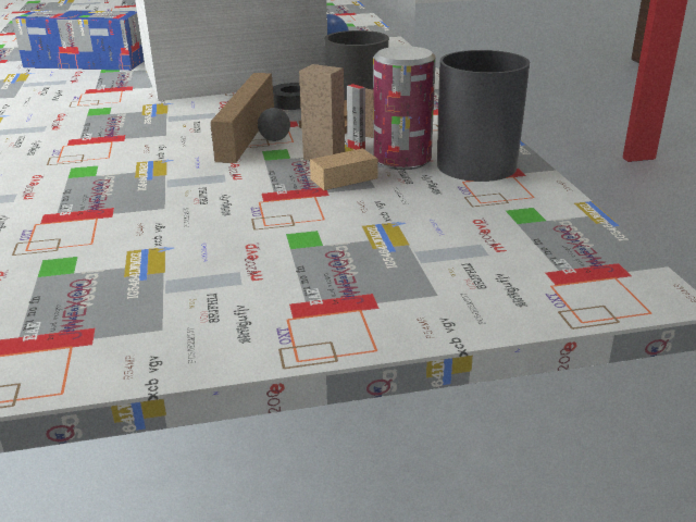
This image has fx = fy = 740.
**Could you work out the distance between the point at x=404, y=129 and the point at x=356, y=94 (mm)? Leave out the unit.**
85

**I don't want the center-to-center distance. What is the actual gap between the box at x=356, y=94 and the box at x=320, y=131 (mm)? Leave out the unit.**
24

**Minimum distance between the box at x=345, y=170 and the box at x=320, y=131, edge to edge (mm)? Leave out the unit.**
24

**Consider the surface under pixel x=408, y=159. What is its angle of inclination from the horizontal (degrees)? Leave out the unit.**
90

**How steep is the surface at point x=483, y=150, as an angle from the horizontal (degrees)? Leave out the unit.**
88

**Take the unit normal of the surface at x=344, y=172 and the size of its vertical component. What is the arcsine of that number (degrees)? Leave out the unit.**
1

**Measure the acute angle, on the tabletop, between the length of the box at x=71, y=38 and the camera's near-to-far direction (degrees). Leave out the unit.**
82

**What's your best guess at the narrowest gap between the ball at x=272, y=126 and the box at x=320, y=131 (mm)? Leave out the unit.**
46

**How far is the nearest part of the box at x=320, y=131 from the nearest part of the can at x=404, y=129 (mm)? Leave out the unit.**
34

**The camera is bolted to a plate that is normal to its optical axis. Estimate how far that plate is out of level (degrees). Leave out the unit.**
60

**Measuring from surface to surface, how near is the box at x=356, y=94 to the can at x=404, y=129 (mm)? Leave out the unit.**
21

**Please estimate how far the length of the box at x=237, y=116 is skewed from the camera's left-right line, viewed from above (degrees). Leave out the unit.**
82

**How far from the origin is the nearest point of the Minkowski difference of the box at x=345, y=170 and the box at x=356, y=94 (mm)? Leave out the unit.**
51

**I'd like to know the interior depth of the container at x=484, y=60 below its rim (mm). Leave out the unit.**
109

